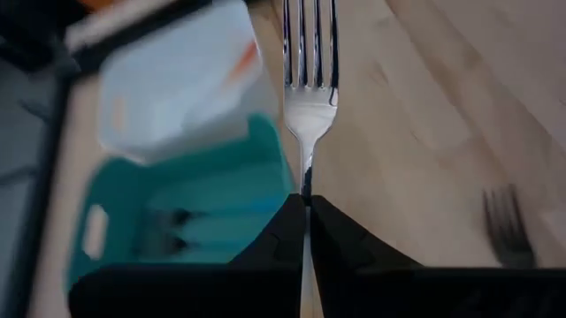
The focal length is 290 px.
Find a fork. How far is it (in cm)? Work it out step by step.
Position in the image: (511, 247)
Edge pixels: (488, 235), (523, 225)
Size in the image = √((523 − 488)² + (235 − 225)²) = 36 px
Real size ≈ 2.7 cm
Distance from the camera = focal length × real size ÷ size in the image = 290 × 2.7 ÷ 36 = 21.8 cm
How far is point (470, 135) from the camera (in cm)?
26.4
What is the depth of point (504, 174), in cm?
24.2
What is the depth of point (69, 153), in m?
0.431
